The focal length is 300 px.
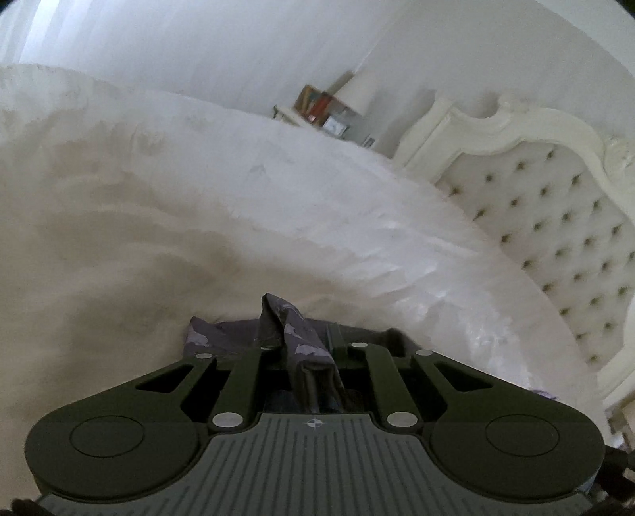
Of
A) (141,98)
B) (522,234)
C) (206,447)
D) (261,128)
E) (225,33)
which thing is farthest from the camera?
(522,234)

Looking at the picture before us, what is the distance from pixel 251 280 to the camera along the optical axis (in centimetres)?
26.8

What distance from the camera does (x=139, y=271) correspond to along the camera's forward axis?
0.198m

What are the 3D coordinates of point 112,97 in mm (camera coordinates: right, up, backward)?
(-286, 238, -295)

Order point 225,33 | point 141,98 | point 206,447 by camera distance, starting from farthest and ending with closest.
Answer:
point 225,33 → point 141,98 → point 206,447

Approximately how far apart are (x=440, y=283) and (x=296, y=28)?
1.190 meters

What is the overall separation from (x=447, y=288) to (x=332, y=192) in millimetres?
302

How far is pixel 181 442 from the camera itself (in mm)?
52

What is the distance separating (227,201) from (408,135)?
1252 mm

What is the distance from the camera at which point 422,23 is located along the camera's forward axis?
3.762 feet

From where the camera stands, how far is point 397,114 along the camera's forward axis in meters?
1.343

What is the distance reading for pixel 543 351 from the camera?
65.7cm

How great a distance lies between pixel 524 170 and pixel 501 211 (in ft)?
0.725

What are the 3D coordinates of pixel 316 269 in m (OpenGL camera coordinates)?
(0.002, -0.003, -0.342)

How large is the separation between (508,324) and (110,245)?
2.716 ft

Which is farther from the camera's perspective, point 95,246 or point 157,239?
point 157,239

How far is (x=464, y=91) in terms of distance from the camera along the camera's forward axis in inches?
43.73

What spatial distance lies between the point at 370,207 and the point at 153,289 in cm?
48.9

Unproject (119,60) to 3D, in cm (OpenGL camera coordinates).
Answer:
(-65.3, 69.1, -64.4)

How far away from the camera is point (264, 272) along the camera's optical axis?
286 mm

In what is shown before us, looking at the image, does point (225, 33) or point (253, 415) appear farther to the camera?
point (225, 33)

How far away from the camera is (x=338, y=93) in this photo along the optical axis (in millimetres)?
1337
